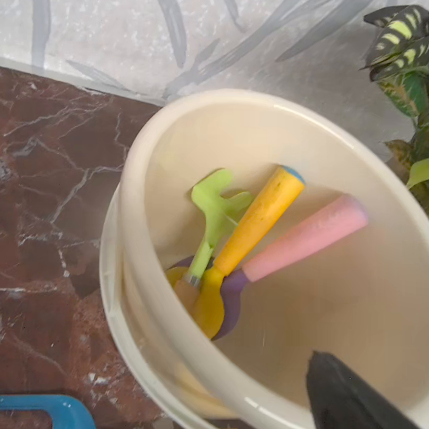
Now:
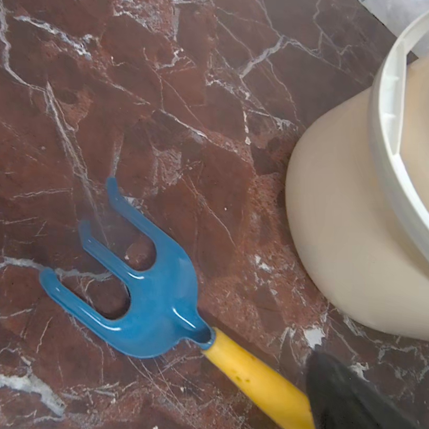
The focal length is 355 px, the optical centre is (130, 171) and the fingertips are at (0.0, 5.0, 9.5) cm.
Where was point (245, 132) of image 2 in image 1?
[62, 267]
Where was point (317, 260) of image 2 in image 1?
[131, 358]
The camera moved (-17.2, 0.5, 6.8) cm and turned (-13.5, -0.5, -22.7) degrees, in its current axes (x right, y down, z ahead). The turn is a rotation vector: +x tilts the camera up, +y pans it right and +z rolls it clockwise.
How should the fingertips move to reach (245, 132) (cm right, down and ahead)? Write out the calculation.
Same point in image 1: (62, 267)
Lens distortion: small
Corrected for the turn = (62, 267) rotated by (13.5, 0.5, 22.7) degrees = (52, 151)
Parallax in x = 52 − 245 = -193 px
Pixels from centre = 52 − 130 = -78 px
Depth = (focal length × move right − pixels from centre × move ahead) / parallax = (355 × (-17.2) − (-78) × 6.8) / (-193) = (-6106 − (-530.4)) / (-193) = -5575.6 / (-193) = 28.9 cm
Right of the camera ≈ 9.3 cm
Down from the camera ≈ -3.0 cm
From the fingertips = (right, down, depth) − fingertips = (9.3, -3.0, 28.9) − (0.0, 5.0, 9.5) = (9.3, -8.0, 19.4) cm
Between the fingers? no
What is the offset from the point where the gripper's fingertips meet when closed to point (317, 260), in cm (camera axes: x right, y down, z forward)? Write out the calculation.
Same point in image 1: (131, 358)
Lens distortion: small
Corrected for the turn = (131, 358) rotated by (13.5, 0.5, 22.7) degrees = (83, 251)
Parallax in x = 83 − 317 = -234 px
Pixels from centre = 83 − 130 = -47 px
Depth = (focal length × move right − pixels from centre × move ahead) / parallax = (355 × (-17.2) − (-47) × 6.8) / (-234) = (-6106 − (-319.6)) / (-234) = -5786.4 / (-234) = 24.7 cm
Right of the camera ≈ 13.0 cm
Down from the camera ≈ 5.8 cm
From the fingertips = (right, down, depth) − fingertips = (13.0, 5.8, 24.7) − (0.0, 5.0, 9.5) = (13.0, 0.8, 15.2) cm
Between the fingers? no
